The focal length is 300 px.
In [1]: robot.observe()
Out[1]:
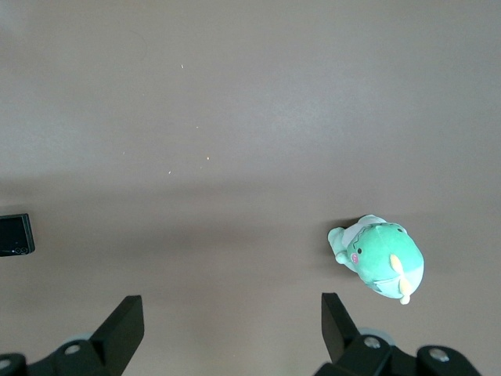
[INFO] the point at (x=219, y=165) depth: 59.5 cm
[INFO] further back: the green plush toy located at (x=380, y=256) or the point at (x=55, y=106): The point at (x=55, y=106)
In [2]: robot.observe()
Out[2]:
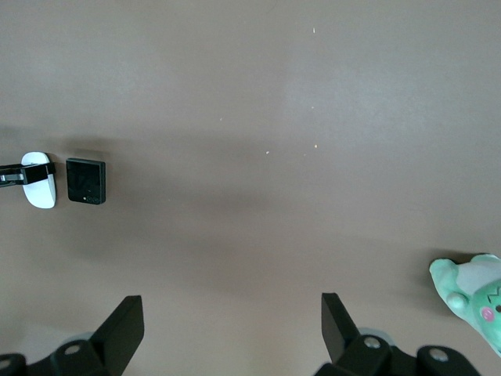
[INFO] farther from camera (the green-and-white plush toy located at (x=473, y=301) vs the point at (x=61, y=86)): The point at (x=61, y=86)
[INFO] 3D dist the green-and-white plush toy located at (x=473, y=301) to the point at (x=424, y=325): 17.6 cm
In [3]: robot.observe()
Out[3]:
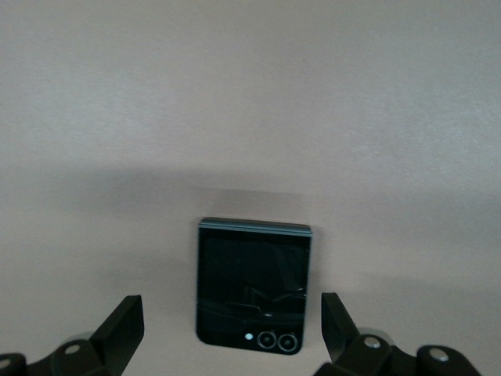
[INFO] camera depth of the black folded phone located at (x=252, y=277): 19.2 cm
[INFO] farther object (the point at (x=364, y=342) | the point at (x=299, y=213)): The point at (x=299, y=213)
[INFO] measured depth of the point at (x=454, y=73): 17.9 cm
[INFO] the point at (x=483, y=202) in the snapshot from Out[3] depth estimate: 18.4 cm
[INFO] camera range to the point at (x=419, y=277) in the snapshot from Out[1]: 43.4 cm
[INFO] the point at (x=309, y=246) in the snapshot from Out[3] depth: 18.5 cm
